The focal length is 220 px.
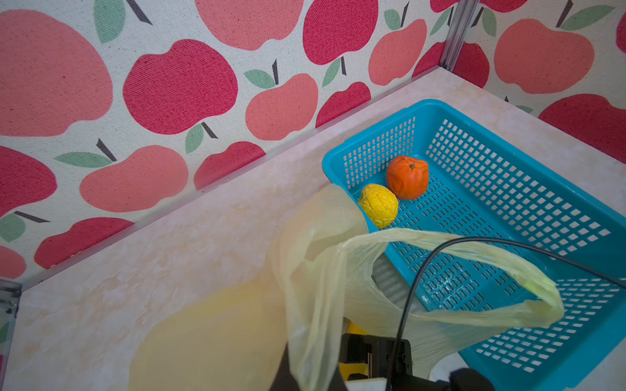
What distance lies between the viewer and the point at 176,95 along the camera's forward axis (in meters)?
0.389

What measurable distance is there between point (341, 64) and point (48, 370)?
29.68 inches

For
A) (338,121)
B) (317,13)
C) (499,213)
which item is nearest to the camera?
(499,213)

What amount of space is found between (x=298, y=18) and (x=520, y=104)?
600 mm

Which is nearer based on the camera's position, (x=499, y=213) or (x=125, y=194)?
(x=499, y=213)

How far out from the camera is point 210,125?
0.453 metres

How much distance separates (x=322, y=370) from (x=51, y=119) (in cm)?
49.2

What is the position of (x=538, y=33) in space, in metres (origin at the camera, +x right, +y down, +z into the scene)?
(0.509, -0.326, 0.485)

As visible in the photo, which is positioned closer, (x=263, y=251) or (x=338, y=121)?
(x=263, y=251)

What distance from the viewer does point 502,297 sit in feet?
1.054

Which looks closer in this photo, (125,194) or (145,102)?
(145,102)

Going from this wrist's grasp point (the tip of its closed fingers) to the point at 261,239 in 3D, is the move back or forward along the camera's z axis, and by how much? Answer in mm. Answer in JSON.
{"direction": "forward", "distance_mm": 329}

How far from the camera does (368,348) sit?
0.606 ft

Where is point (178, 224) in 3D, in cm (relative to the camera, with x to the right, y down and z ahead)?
(-27.4, 6.7, 46.5)

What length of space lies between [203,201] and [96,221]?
21.7 cm

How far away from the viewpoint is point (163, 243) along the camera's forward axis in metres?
0.446

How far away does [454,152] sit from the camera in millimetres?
406

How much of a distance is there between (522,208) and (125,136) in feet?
2.189

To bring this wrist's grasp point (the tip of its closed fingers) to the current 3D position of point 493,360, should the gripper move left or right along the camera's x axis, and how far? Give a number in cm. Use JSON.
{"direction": "right", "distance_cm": 21.4}

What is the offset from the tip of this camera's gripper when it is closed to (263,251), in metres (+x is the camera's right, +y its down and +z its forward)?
(-0.083, 0.054, 0.316)

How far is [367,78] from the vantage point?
1.906 feet

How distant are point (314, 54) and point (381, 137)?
22.7 centimetres

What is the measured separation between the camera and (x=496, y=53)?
0.567 m

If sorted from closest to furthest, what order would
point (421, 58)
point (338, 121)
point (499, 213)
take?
point (499, 213), point (338, 121), point (421, 58)

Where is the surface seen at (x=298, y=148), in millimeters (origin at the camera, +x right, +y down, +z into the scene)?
(-23, -98, 539)

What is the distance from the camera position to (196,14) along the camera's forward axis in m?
0.335

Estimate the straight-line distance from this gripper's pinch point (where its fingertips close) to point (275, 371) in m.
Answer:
0.253
